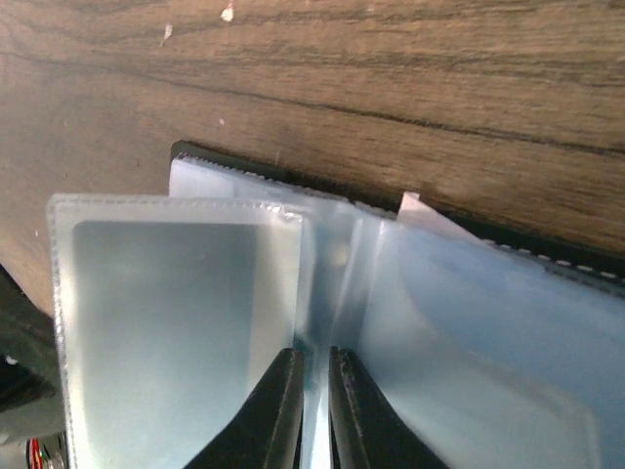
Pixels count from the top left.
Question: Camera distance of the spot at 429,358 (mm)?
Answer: 73mm.

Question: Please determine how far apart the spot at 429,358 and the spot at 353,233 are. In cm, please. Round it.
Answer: 3cm.

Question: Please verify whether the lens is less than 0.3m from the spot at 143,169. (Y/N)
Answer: Y.

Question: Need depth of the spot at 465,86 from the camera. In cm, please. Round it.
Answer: 7cm.

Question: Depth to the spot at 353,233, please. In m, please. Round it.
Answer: 0.08m.

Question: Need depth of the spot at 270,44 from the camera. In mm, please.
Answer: 101mm.

